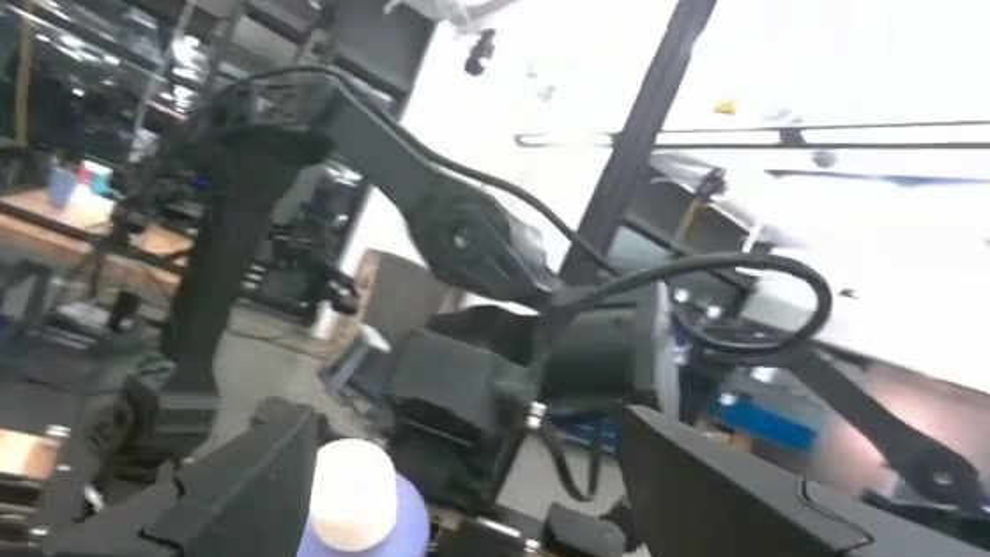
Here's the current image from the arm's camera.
(1) Which way and how far, horizontally and vertically, to line the fingers up with the white cap in cm? Digits only. Positive means right and up.
Solution: (-3, -5)
(2) Would the hand remain short of the white cap following a 10cm forward move along its axis? Return a boolean.
Solution: False
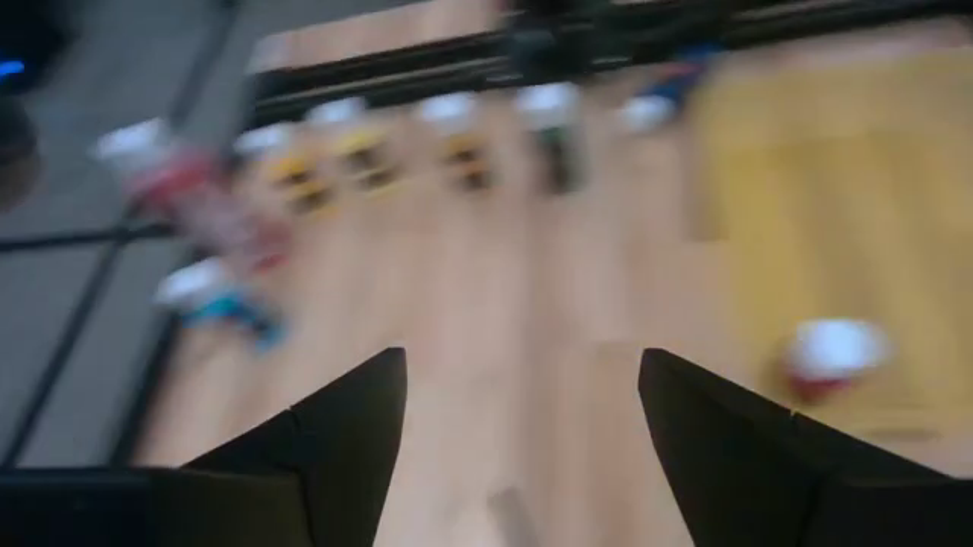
(3) Which way and how far, horizontally and vertically, to line the fingers up with the small pink bottle at (x=171, y=173) in cm? Digits only. Positive means right and up.
Solution: (-25, +0)
(4) Would the hand remain short of the small paint bottle at (x=447, y=111) following a 75cm forward move along its axis? Return a boolean.
Solution: False
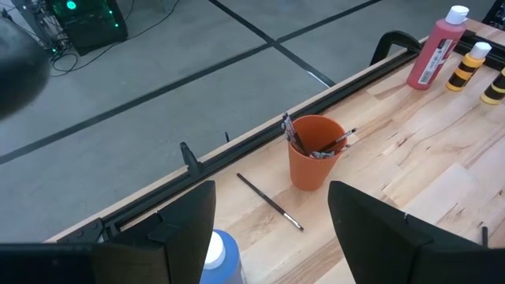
(5) Which way and how far, horizontally and vertically, to line the fingers up with the blue bottle in cm? Digits only. Positive means right and up.
Solution: (-4, -13)
(6) Would the hand remain short of the orange cup following a 70cm forward move along its axis? Return a boolean.
Solution: False
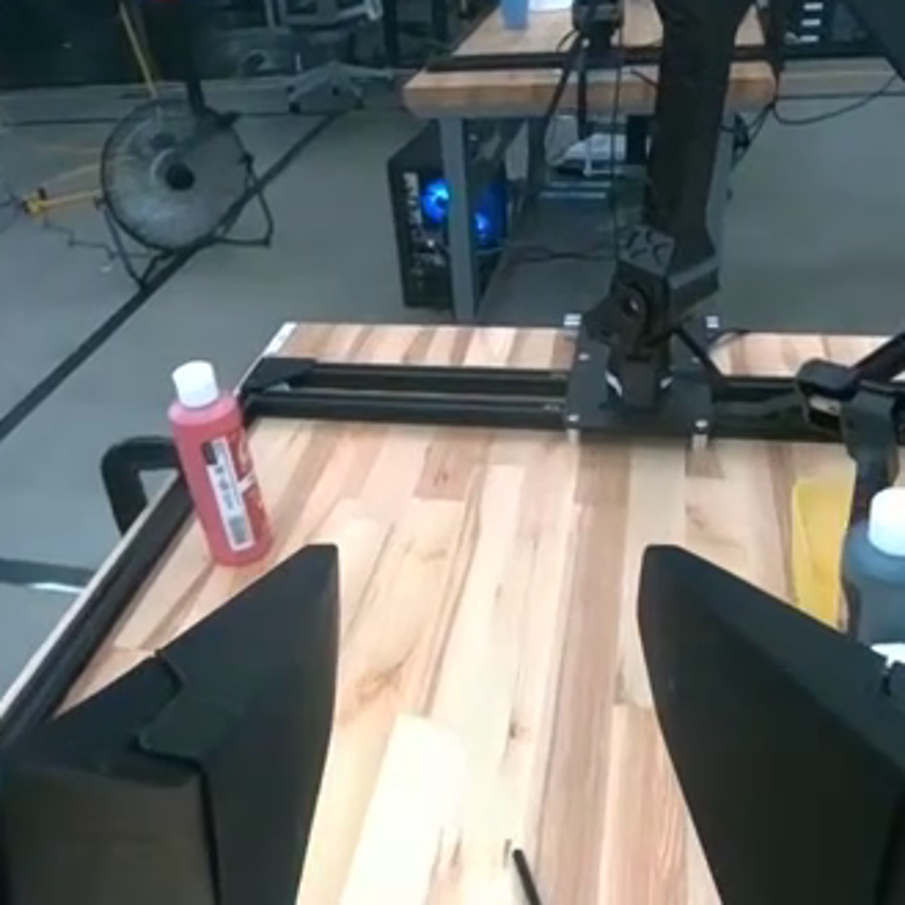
(7) Would the hand remain short of the white cap at (x=900, y=518) following a 62cm forward move along its axis? Return a boolean.
Solution: False
